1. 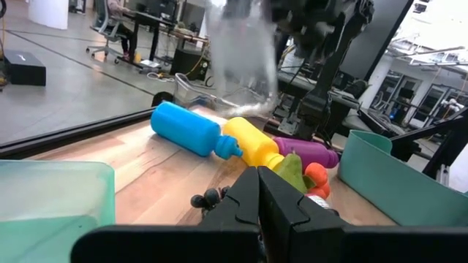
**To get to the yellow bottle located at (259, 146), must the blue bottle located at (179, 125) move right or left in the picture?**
Right.

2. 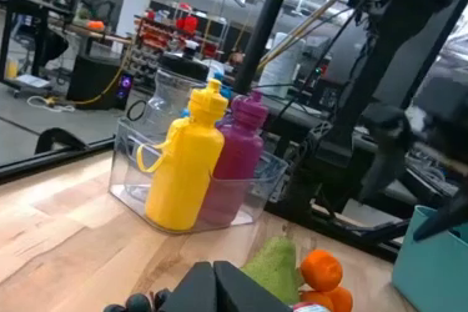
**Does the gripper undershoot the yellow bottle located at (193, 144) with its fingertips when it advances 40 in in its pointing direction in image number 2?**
No.

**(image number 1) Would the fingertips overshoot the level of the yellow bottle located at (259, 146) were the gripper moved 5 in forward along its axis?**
No.

